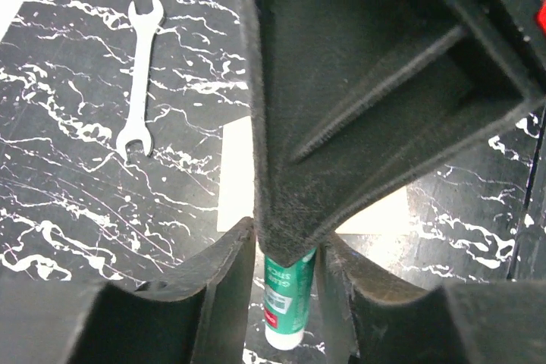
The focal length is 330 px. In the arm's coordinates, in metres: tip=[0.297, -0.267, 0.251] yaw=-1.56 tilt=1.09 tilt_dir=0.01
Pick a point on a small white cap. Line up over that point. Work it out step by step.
Small white cap: pixel (283, 341)
Where the gripper would land: (283, 224)
Gap right in the image ≈ 0.000 m
Gap up in the image ≈ -0.051 m
Image right, in the arm's axes = (cos(yaw), sin(yaw)) = (cos(-1.56), sin(-1.56)) = (0.011, -1.000)
Image up, in the arm's axes = (-sin(yaw), cos(yaw)) = (1.000, 0.011)
Move = gap right · image right + gap up · image up = 0.000 · (0.011, -1.000) + (-0.051) · (1.000, 0.011) = (-0.051, -0.001) m
Target = tip + move = (0.297, -0.267) + (-0.051, -0.001) = (0.246, -0.268) m
Length of the move = √((-0.051)² + (-0.001)²) = 0.051 m
Lined up to begin with (within 0.02 m)? 0.051 ≥ 0.02, so no
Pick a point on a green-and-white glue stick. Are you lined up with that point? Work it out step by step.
Green-and-white glue stick: pixel (288, 280)
Where the gripper would land: (283, 224)
Gap right in the image ≈ 0.003 m
Gap up in the image ≈ -0.023 m
Image right, in the arm's axes = (cos(yaw), sin(yaw)) = (cos(-1.56), sin(-1.56)) = (0.011, -1.000)
Image up, in the arm's axes = (-sin(yaw), cos(yaw)) = (1.000, 0.011)
Move = gap right · image right + gap up · image up = 0.003 · (0.011, -1.000) + (-0.023) · (1.000, 0.011) = (-0.023, -0.003) m
Target = tip + move = (0.297, -0.267) + (-0.023, -0.003) = (0.274, -0.270) m
Length of the move = √((-0.023)² + (-0.003)²) = 0.023 m
Lined up (within 0.02 m)? 0.023 ≥ 0.02, so no
